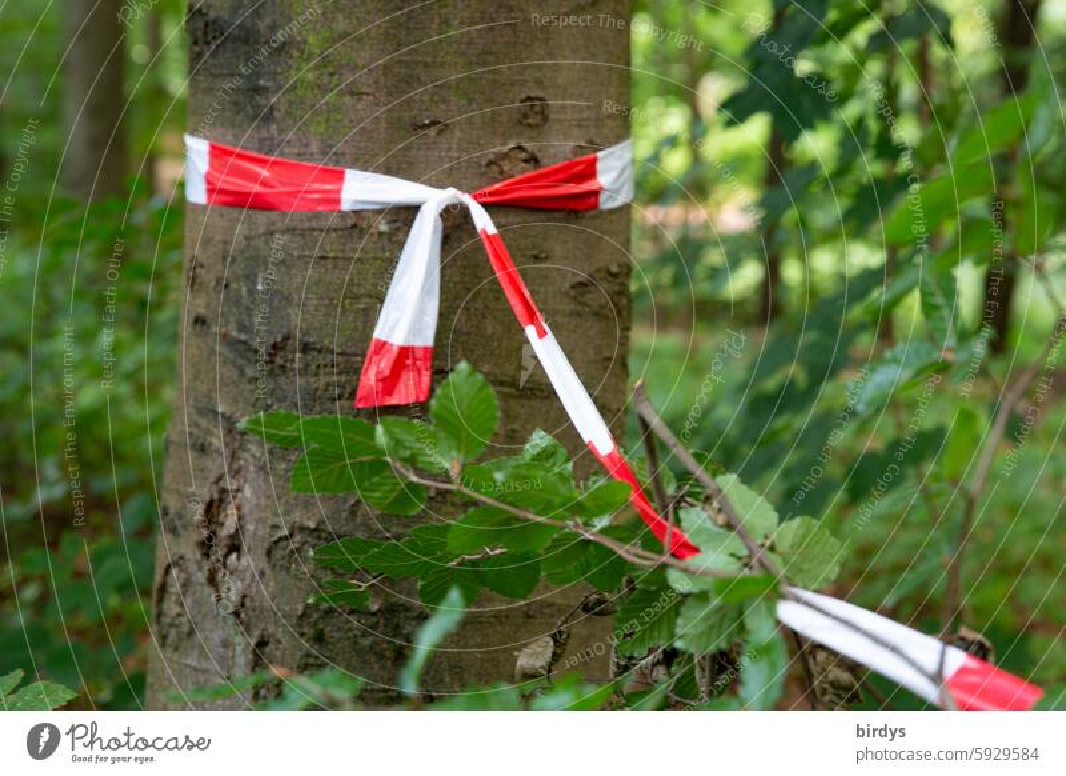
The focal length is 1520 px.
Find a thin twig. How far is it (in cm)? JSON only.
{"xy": [565, 526], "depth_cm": 133.0}
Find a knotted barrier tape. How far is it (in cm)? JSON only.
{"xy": [419, 328], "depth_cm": 171.8}
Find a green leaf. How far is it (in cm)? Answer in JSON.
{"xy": [937, 203], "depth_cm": 154.9}
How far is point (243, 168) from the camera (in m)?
1.797
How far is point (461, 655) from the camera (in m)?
1.757
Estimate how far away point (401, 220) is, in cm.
174.2
